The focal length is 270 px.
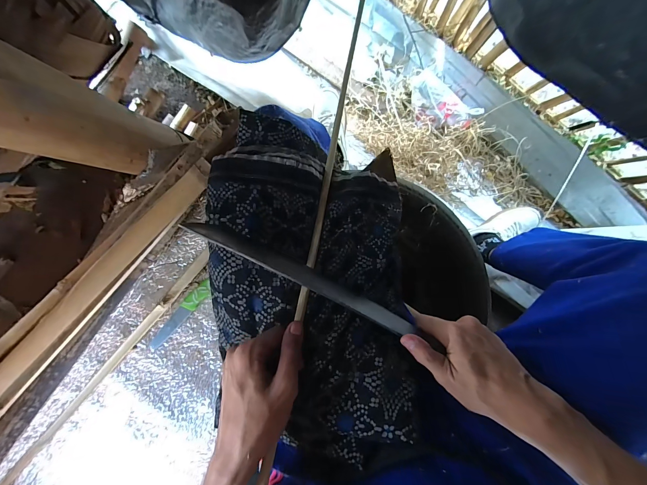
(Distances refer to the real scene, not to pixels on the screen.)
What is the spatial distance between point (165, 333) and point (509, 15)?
0.740m

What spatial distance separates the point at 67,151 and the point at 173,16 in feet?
2.355

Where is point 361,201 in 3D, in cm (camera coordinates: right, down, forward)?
(4.7, -5.1, 33.9)

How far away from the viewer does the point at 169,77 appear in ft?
3.209

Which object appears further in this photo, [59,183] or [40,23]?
[59,183]

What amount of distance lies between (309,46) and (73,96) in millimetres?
881

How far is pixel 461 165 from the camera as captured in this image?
2.953 feet

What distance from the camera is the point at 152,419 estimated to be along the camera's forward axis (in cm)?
42.5

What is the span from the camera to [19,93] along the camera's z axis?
0.202m

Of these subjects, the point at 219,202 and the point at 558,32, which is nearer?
the point at 219,202

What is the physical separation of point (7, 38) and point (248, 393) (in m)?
0.383

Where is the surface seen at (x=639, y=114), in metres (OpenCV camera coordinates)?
(0.512, -0.207, 0.443)

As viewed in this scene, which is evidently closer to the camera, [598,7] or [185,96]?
[598,7]

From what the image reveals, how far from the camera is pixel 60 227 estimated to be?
436 mm

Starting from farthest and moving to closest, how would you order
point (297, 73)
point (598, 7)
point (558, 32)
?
point (297, 73) → point (558, 32) → point (598, 7)

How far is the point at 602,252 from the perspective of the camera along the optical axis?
43.7cm

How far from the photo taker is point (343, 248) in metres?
0.310

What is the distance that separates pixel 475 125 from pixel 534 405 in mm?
867

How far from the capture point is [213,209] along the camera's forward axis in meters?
0.287

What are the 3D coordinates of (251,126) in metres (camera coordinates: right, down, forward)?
(-0.085, -0.138, 0.326)

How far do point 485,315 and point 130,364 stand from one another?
2.155 ft

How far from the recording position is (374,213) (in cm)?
34.1

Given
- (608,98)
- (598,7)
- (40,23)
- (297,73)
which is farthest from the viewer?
(297,73)
